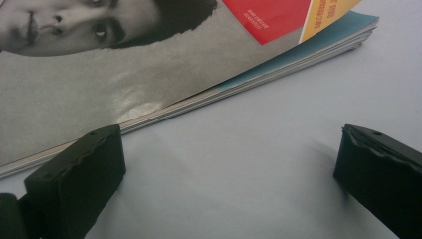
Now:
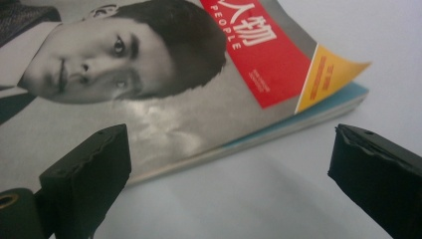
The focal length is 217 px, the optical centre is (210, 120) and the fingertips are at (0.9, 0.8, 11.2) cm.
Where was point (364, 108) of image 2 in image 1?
[372, 42]
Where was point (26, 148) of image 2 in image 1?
out of view
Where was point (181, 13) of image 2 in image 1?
out of view
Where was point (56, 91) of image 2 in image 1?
[24, 43]
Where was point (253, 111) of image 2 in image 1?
[251, 47]
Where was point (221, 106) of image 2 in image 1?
[215, 46]
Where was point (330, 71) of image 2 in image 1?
[335, 0]
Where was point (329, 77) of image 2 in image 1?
[335, 5]
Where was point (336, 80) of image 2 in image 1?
[343, 6]
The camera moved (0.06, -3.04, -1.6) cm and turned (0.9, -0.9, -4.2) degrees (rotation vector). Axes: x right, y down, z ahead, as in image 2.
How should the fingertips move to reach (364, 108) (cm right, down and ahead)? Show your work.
Match in image 1: (372, 42)
Lens distortion: small
With the camera's turn undone = (372, 42) rotated by (-0.9, 0.9, 4.2) degrees = (382, 57)
Shift in y = 57 - 108 = -51 px
Pixels from centre = 57 - 120 = -63 px
Depth = (focal length × move down - pixels from centre × move ahead) / shift = (217 × (-3.04) - (-63) × (-1.6)) / (-51) = (-659.68 - 100.8) / (-51) = -760.48 / (-51) = 14.9 cm
Right of the camera ≈ 10.8 cm
Down from the camera ≈ -0.8 cm
Offset = (right, down, depth) - fingertips = (10.8, -0.8, 14.9) - (0.9, 0.8, 11.2) = (9.9, -1.6, 3.7) cm
Would closing now pinch that exact spot? no
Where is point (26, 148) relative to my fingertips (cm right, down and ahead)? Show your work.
Match in image 1: out of view, so can't triangulate
Depth ≈ 12.5 cm
Right of the camera = (x - centre x) × depth / focal length = (26 - 210) × 12.5 / 217 = -10.6 cm
Down from the camera = (y - centre y) × depth / focal length = (148 - 120) × 12.5 / 217 = 1.6 cm
Offset = (right, down, depth) - fingertips = (-10.6, 1.6, 12.5) - (0.9, 0.8, 11.2) = (-11.5, 0.8, 1.3) cm
Would closing now pinch that exact spot? no
